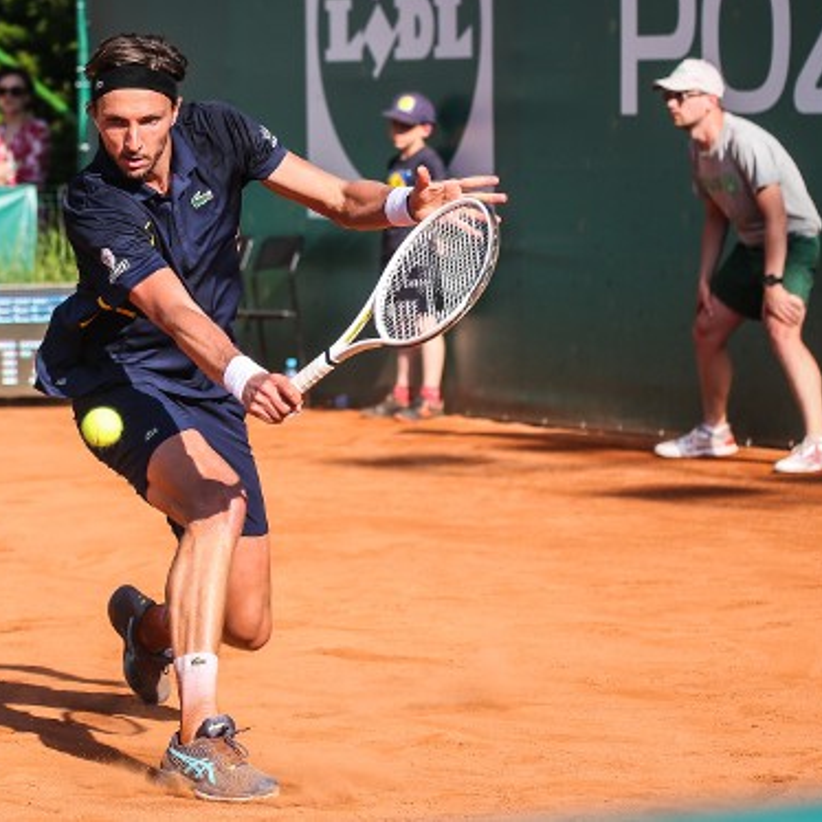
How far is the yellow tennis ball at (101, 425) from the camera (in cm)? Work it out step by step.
Edges: (79, 427), (123, 427)
Real size ≈ 11.1 cm
Apparent size = 123 - 79 = 44 px
Focal length ≈ 2380 px
Depth = focal length * real size / apparent size = 2380 * 11.1 / 44 = 600.4 cm
